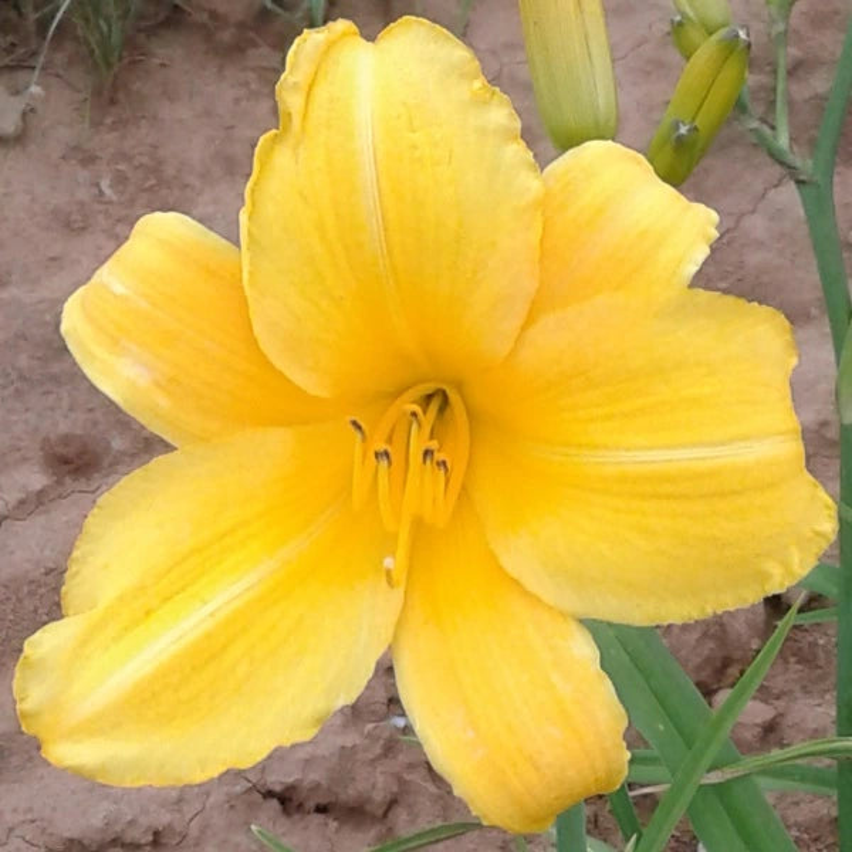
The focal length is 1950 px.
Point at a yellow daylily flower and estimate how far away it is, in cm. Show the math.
Location: (412, 445)
Opposite edges: (48, 757), (702, 206)
Span in the image = sqrt((702 - 48)^2 + (757 - 206)^2) = 855 px
True span ≈ 11.4 cm
Distance = focal length * true span / span in the image = 1950 * 11.4 / 855 = 26.0 cm
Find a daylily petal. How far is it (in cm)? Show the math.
Location: (210, 612)
Opposite edges: (51, 760), (350, 439)
Span in the image = sqrt((350 - 51)^2 + (760 - 439)^2) = 439 px
True span ≈ 5.9 cm
Distance = focal length * true span / span in the image = 1950 * 5.9 / 439 = 26.2 cm
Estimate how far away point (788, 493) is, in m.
0.248
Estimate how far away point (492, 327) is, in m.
0.260
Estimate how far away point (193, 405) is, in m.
0.268
